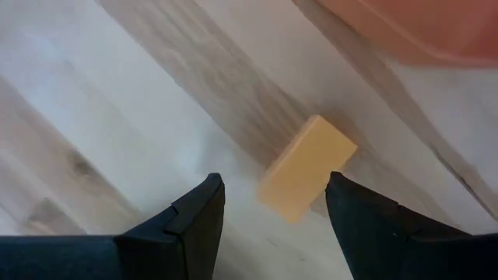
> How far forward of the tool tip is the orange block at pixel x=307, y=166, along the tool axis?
1.5 inches
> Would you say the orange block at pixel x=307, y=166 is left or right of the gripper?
right
